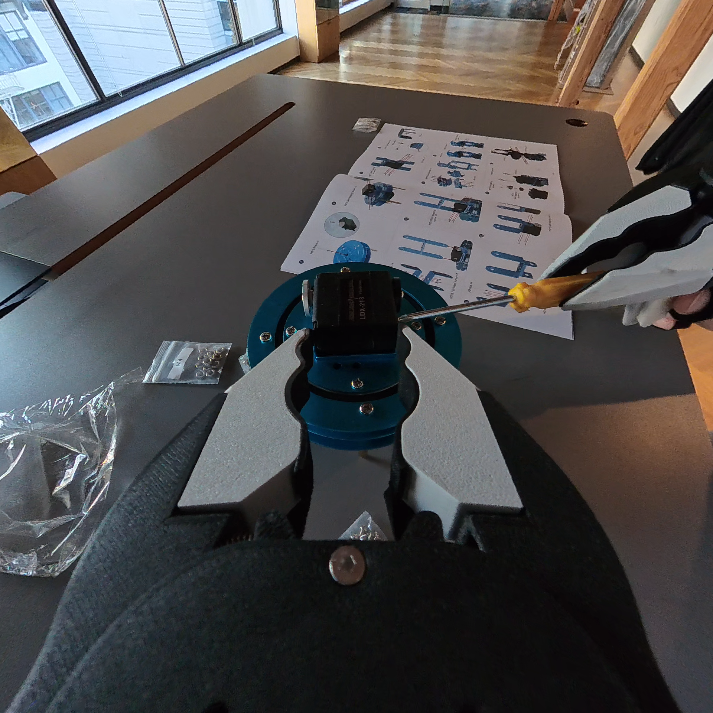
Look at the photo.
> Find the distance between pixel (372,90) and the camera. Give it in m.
0.638 m
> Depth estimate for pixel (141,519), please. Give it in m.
0.060 m
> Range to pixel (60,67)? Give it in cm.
259.2 cm
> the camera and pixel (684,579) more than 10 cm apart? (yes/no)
Yes
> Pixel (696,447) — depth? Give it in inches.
8.2 in
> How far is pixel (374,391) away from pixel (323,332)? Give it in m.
0.038 m
